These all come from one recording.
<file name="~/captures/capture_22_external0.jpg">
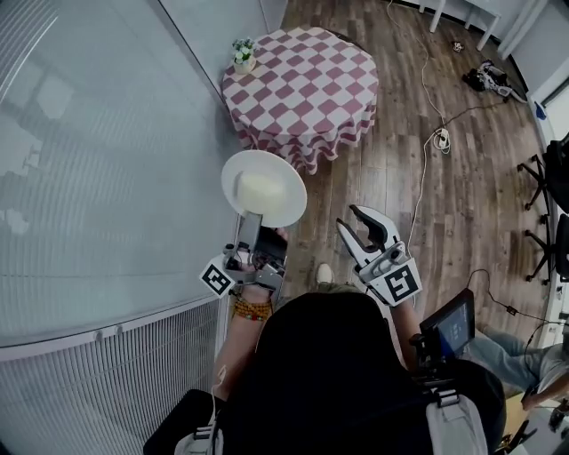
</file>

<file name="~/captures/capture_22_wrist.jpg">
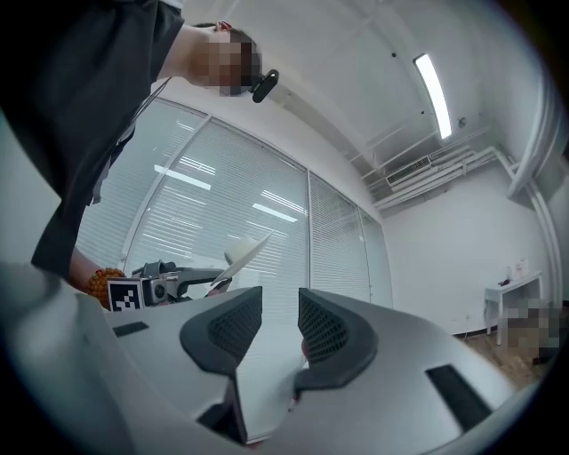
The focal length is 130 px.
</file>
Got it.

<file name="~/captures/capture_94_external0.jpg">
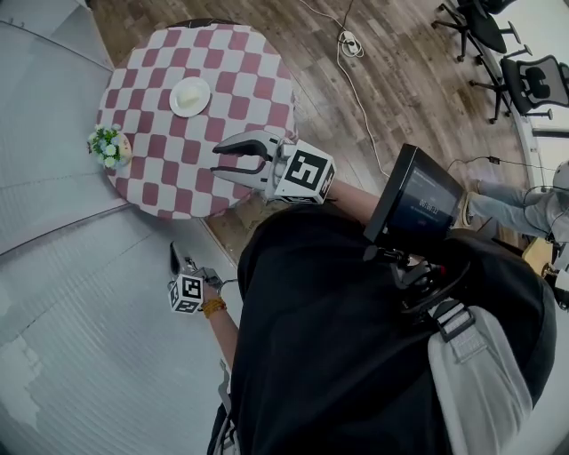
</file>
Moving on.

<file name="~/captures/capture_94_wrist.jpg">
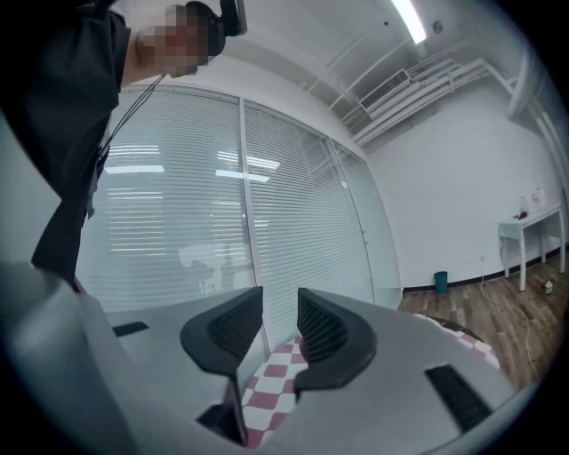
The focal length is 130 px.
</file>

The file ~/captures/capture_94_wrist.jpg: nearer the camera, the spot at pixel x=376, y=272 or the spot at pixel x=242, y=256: spot at pixel x=242, y=256
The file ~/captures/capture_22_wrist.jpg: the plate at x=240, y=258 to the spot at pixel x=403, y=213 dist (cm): 340.9
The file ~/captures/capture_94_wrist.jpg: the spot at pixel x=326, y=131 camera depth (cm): 145.8
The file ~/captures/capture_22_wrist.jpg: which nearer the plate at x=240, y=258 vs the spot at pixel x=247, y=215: plate at x=240, y=258
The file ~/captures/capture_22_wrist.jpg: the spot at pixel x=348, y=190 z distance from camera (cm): 189.0
